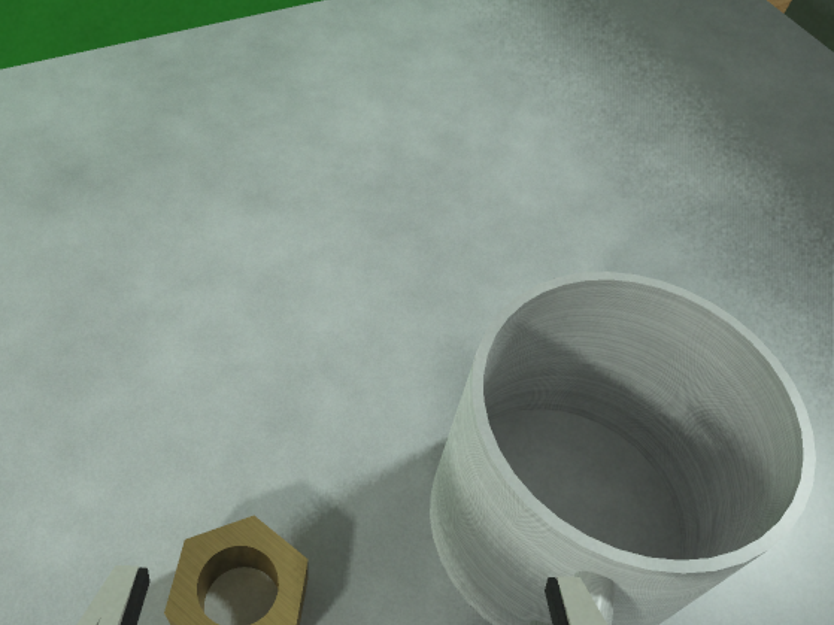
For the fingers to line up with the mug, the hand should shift 4 in to the right.
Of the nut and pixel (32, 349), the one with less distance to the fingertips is the nut.
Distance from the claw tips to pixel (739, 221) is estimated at 11 in.
